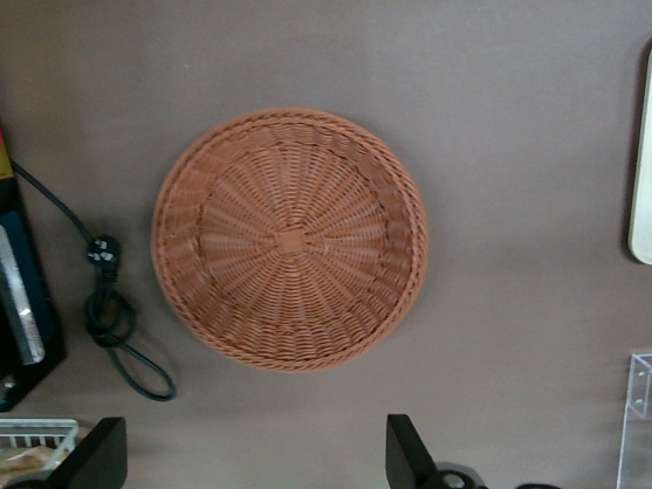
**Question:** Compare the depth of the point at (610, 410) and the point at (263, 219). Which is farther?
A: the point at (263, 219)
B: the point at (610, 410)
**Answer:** B

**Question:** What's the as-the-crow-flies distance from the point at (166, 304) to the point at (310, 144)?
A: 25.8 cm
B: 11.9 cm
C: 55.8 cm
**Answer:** A

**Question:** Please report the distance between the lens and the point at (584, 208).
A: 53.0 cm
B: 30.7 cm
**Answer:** A

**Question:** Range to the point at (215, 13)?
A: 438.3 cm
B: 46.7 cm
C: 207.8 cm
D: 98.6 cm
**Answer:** B

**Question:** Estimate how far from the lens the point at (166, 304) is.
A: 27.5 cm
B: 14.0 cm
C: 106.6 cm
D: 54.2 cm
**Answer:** D

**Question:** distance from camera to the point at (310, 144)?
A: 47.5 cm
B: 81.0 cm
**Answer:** A

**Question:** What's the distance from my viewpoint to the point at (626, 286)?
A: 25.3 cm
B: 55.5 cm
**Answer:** B

